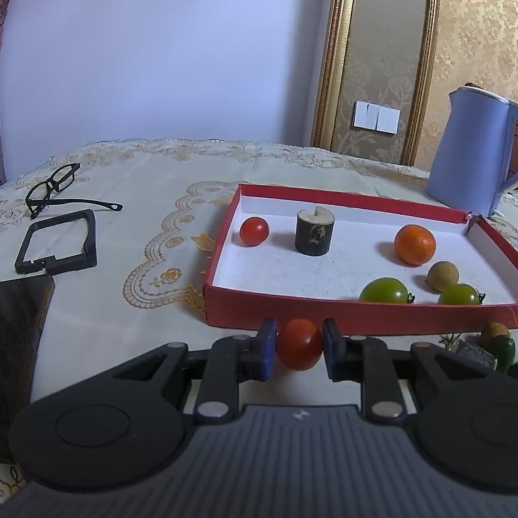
Q1. If the image were flipped so that left becomes right, which side of the dark cylinder at (314, 232) would the blue kettle be on, left or right?
A. left B. right
A1. A

Q2. Suppose the dark cylinder at (314, 232) and the blue kettle switched positions. On which side of the blue kettle would the dark cylinder at (314, 232) then be, right or left?
A. left B. right
A2. B

Q3. If a card slides sideways across the lens and the red tomato at (298, 348) is still visible after the small brown fruit at (442, 276) is hidden, which side did the card come from, right or left?
A. right B. left
A3. A

Q4. The small brown fruit at (442, 276) would end up on which side, left or right, if the picture were turned through 180°?
A. left B. right
A4. A

Q5. If the red box at (373, 315) is the target, which direction of camera turn would worsen the aim, left or right?
A. left B. right
A5. A

